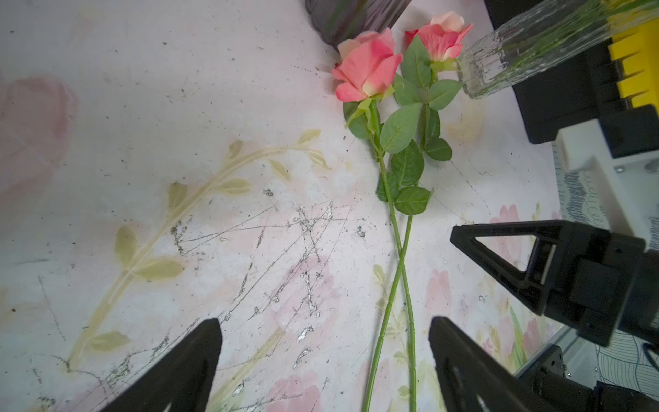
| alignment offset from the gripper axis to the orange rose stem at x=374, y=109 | 0.054 m right / 0.057 m up. |
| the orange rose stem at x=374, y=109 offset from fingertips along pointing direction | 0.207 m. |
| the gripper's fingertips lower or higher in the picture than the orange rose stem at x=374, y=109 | Lower. |
